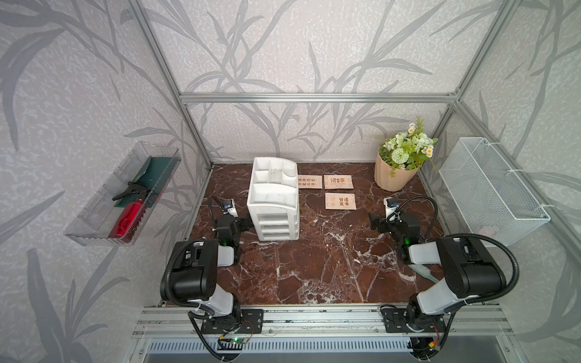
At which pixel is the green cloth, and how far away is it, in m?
(154, 175), 0.744 m
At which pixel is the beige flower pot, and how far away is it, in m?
(384, 180), 1.039 m
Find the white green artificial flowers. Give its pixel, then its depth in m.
(408, 150), 0.842 m
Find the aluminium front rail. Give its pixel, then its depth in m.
(352, 321), 0.763 m
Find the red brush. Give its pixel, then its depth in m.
(128, 223), 0.591 m
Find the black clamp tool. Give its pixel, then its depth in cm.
(143, 191), 66.7 cm
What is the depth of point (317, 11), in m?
0.748
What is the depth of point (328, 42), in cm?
82.2
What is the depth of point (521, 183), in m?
0.662
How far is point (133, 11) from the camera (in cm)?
71.1
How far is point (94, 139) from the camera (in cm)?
60.1
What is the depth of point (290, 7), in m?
0.737
